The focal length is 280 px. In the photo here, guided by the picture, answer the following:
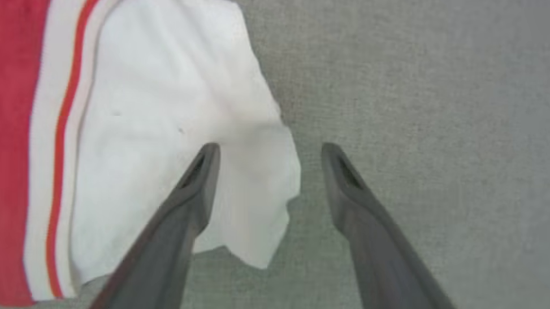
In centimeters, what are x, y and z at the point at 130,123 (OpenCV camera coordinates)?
(-5.9, -1.3, 10.9)

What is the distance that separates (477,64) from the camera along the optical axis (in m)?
0.16

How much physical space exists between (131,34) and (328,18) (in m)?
0.09

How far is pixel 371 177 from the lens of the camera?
0.494 ft

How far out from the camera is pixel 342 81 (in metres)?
0.14

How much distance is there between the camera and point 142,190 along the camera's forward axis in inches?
4.47

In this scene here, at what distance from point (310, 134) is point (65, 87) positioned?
0.11m

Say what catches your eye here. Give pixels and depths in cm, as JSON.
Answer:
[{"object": "sleeve", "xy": [160, 105], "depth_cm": 10.9}]

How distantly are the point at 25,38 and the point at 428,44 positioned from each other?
18.8cm

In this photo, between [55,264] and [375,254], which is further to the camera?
[55,264]

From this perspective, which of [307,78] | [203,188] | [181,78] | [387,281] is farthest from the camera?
[307,78]

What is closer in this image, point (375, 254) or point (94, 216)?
point (375, 254)

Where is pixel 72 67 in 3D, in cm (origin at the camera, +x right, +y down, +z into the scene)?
(-7.8, -3.3, 10.0)

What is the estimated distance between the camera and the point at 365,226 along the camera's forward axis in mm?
77

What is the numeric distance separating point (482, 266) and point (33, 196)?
254mm

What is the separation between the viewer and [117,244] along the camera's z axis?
0.12 meters

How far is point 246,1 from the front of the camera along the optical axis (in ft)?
0.38

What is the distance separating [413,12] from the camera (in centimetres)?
14.5
